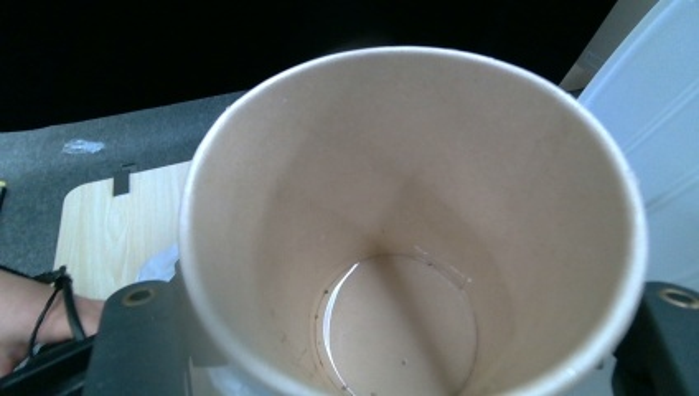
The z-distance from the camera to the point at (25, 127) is 134.9 cm.
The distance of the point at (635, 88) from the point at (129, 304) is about 20.1 cm.
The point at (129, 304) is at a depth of 6.3 cm.
